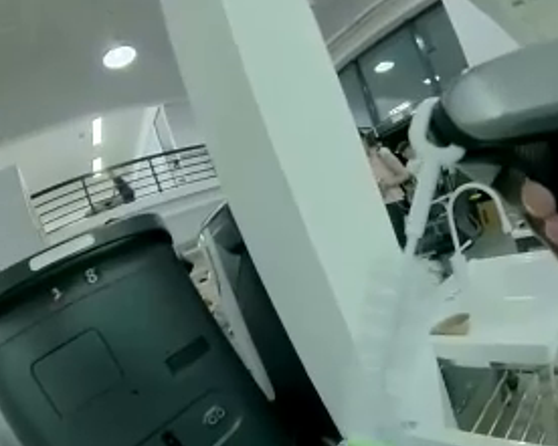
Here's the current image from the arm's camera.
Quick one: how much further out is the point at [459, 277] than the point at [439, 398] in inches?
14.2

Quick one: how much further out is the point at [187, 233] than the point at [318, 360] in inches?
194.8

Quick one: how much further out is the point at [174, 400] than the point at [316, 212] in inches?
4.1

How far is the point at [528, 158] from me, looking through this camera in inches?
4.1

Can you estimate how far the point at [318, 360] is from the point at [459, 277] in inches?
24.8

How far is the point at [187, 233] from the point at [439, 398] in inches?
211.7

